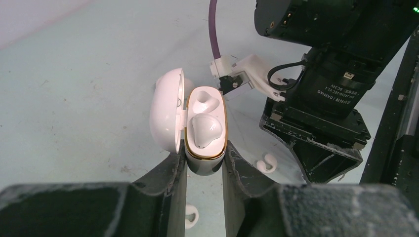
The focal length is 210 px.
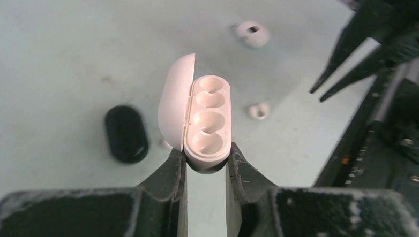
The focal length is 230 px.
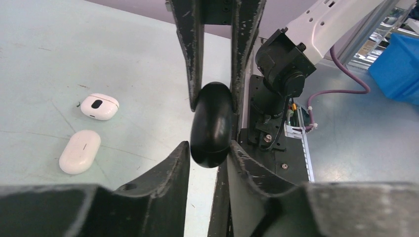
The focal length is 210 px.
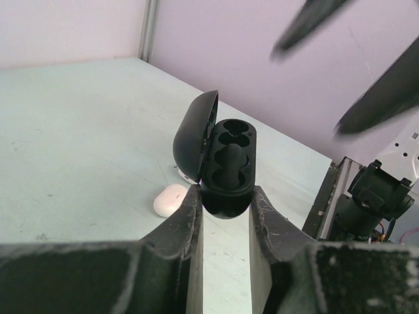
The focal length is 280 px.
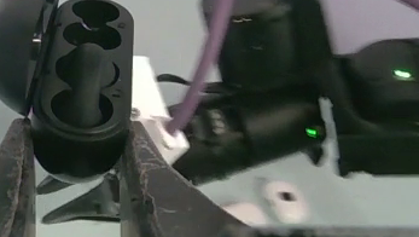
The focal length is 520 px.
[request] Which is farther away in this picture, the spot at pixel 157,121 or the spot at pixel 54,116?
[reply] The spot at pixel 157,121.
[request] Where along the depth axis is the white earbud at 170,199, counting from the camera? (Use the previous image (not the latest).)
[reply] 0.424 m.
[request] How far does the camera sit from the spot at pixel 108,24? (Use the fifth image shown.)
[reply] 0.147 m.
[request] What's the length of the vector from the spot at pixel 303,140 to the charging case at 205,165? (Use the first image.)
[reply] 0.135 m.
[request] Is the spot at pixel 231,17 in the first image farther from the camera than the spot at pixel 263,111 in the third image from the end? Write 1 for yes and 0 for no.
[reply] 1
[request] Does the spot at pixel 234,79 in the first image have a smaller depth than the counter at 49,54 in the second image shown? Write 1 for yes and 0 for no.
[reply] 1
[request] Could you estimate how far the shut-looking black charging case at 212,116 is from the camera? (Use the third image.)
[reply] 0.126 m.
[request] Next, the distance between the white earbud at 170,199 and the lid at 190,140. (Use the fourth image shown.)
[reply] 0.320 m.
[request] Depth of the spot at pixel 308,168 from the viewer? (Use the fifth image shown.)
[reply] 0.737 m.
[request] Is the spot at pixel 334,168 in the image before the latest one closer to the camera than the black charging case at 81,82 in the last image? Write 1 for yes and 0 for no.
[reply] 0
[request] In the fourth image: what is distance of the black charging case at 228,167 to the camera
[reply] 0.125 m.
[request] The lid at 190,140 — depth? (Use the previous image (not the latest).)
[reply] 0.116 m.
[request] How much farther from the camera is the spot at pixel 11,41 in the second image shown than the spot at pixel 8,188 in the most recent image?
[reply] 0.189 m.
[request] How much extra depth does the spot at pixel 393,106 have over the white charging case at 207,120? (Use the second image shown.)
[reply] 0.266 m.
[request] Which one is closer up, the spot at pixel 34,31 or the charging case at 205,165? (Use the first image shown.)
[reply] The charging case at 205,165.
